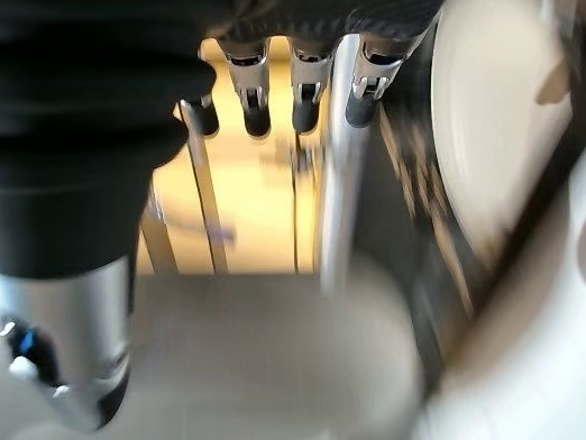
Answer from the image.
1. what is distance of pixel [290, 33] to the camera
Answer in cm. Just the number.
8.8
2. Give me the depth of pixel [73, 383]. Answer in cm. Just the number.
7.6
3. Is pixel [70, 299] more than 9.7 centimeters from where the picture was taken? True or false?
False
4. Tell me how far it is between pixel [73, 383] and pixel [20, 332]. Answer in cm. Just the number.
1.8
